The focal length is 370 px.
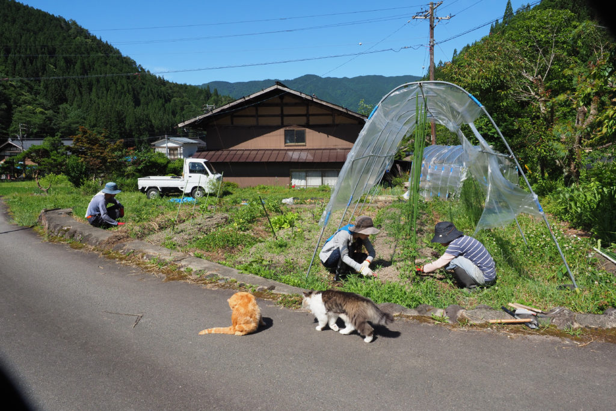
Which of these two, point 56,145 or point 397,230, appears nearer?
point 397,230

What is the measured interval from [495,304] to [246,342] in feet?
9.96

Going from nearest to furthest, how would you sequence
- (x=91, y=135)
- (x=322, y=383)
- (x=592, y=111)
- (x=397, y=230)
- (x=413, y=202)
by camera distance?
(x=322, y=383), (x=413, y=202), (x=397, y=230), (x=592, y=111), (x=91, y=135)

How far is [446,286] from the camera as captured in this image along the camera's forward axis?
17.0 ft

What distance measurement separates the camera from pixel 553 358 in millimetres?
3525

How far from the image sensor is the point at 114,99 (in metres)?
71.4

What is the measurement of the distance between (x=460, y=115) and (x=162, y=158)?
2964cm

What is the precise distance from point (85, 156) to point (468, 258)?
22.5 m

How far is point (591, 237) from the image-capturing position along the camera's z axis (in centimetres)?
693

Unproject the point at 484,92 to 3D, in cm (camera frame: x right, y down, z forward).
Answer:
(800, -512, 1667)

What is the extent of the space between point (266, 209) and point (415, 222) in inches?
210

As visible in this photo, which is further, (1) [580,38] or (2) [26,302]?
(1) [580,38]

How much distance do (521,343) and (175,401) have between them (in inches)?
133

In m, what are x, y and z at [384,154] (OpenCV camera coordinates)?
(1.40, -0.94, 6.77)

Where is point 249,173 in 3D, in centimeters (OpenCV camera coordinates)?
(-361, -200, 2264)

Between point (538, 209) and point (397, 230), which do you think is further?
point (397, 230)

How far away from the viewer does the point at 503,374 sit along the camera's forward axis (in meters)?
3.30

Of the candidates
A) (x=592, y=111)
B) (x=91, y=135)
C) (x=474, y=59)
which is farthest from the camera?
(x=91, y=135)

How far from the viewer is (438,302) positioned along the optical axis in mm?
4664

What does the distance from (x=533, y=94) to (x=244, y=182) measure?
51.1ft

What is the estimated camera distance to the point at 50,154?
30.0m

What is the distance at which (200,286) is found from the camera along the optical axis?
562 cm

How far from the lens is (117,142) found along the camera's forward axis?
23047 millimetres
